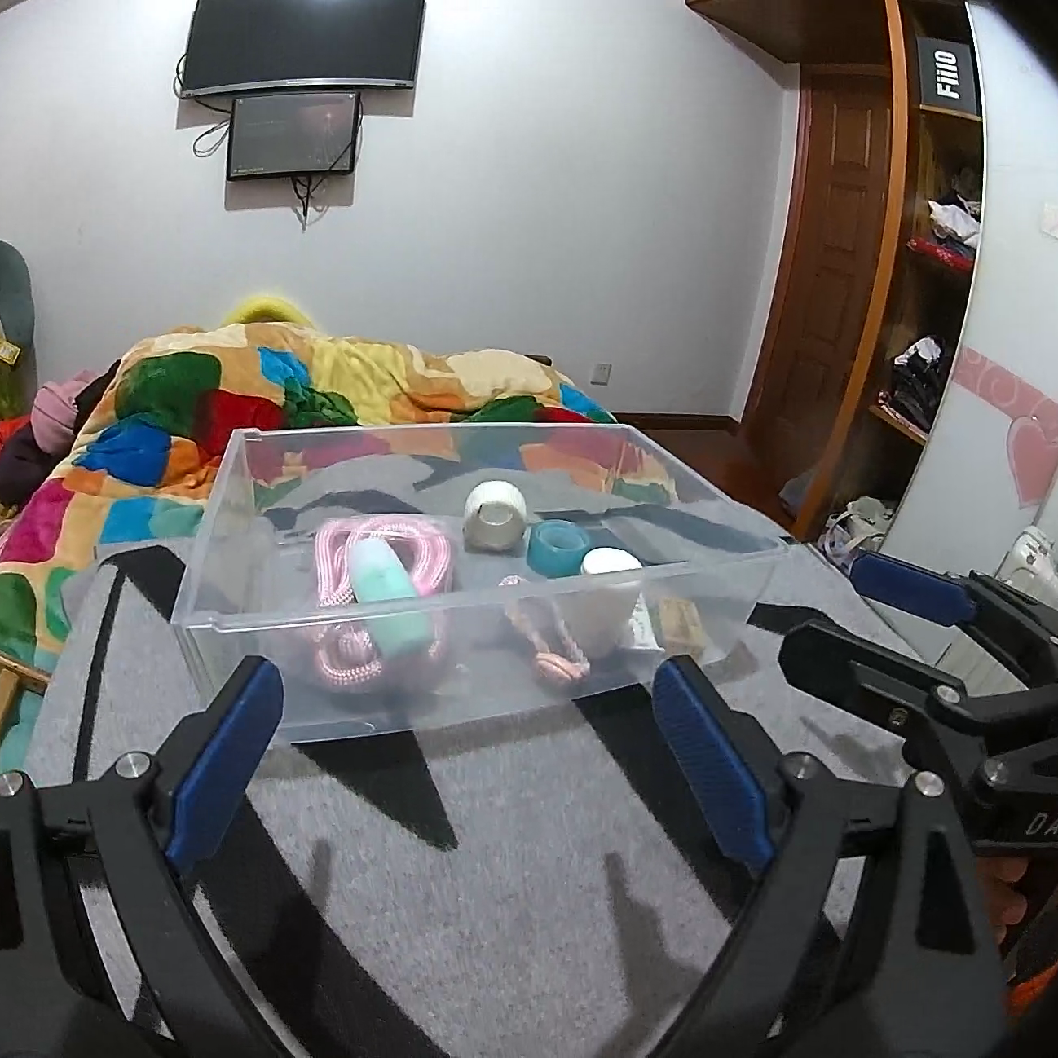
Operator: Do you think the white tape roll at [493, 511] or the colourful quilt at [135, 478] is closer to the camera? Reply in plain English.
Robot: In this photo, of the white tape roll at [493, 511] and the colourful quilt at [135, 478], the one closer to the camera is the white tape roll.
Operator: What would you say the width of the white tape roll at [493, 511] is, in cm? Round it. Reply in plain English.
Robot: Width-wise, the white tape roll at [493, 511] comes in at 4 cm.
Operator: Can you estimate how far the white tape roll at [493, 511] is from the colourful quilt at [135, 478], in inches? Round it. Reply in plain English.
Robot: Taking depth into account, the colourful quilt at [135, 478] and the white tape roll at [493, 511] are 19 in apart.
